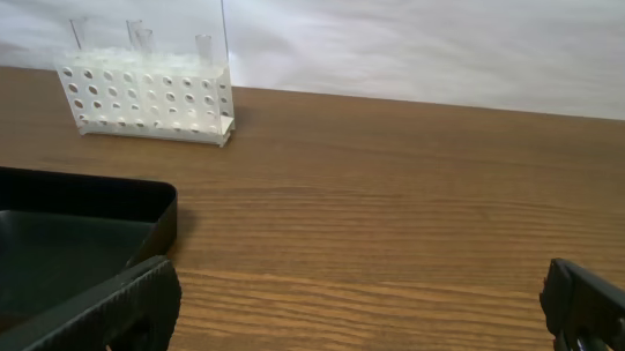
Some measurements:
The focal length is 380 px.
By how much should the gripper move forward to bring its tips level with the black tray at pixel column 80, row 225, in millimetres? 159 mm
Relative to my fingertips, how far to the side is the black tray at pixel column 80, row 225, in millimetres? 257 mm left
